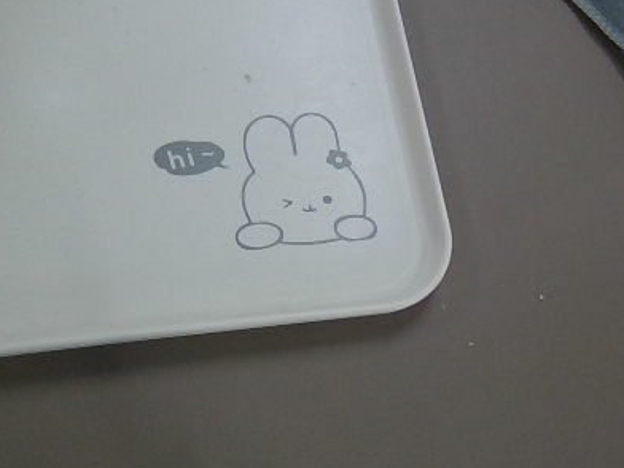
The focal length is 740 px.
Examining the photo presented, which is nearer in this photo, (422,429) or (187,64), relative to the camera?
(422,429)

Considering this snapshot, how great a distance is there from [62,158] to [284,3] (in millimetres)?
127

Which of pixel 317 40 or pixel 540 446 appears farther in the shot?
pixel 317 40

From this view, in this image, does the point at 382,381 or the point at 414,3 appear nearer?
the point at 382,381

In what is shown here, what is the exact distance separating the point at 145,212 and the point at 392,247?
102 millimetres

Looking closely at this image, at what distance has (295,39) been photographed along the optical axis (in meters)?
0.35

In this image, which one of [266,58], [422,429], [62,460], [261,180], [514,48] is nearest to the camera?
[62,460]

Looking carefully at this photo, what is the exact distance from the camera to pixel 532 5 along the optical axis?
389mm

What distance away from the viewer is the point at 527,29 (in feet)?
1.25

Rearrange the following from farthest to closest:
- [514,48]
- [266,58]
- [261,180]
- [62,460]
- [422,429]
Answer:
1. [514,48]
2. [266,58]
3. [261,180]
4. [422,429]
5. [62,460]

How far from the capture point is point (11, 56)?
0.33 meters

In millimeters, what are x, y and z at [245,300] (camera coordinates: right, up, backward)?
(-26, -26, -298)

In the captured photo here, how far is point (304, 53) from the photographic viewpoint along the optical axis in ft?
1.15

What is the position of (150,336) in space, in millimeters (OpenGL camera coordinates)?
(-60, -38, -281)

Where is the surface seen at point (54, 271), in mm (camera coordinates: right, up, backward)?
(-97, -15, -292)

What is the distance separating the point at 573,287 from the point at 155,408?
0.19 metres

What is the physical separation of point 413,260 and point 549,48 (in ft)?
0.48

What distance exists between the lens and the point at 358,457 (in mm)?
281

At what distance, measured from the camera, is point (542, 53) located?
0.38 meters

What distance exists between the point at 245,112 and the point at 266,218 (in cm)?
5.2

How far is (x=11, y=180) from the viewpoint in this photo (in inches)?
12.00

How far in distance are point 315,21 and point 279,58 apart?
2.9 cm

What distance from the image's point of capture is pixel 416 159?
0.34 metres
